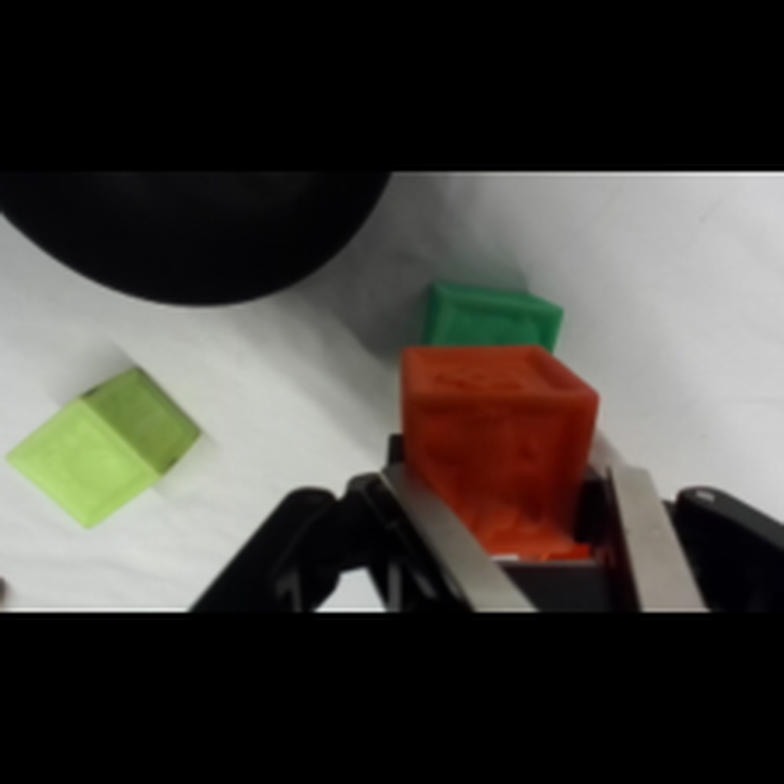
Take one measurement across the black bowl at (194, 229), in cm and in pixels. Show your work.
Real size ≈ 12.3 cm
Opposite edges: (33, 238), (348, 238)
Size in the image = 348 - 33 = 315 px
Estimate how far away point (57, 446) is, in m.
0.208
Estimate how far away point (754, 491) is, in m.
0.277
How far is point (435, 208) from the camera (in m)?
0.222
